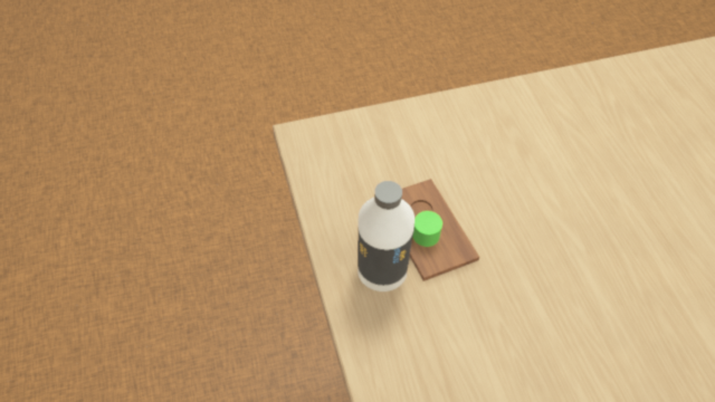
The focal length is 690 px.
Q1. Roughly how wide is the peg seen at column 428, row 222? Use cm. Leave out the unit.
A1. 3.6

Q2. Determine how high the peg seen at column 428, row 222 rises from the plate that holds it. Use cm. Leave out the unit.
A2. 2.9

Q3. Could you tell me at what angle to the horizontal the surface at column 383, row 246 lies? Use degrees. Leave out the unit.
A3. 89

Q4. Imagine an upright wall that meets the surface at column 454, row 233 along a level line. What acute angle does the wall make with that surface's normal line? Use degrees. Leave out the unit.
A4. 0

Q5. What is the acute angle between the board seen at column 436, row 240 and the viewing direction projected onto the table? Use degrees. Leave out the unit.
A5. 24

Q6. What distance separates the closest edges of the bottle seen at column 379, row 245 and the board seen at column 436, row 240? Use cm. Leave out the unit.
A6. 0.8

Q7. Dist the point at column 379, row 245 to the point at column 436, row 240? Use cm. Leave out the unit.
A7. 13.4

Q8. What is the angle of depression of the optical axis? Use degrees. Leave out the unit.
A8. 54

